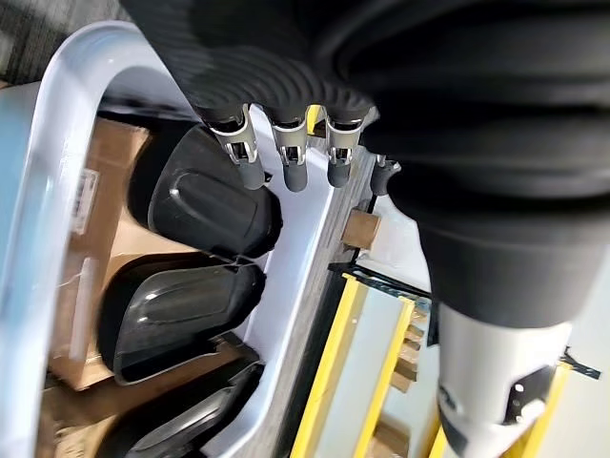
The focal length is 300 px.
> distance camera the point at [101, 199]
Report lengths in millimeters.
about 315 mm
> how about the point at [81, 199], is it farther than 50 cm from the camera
no
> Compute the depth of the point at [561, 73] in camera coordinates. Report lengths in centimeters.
about 3.9 cm
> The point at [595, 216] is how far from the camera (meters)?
about 0.046 m
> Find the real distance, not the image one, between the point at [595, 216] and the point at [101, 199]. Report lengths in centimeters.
about 38.1 cm
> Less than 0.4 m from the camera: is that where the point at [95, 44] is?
yes
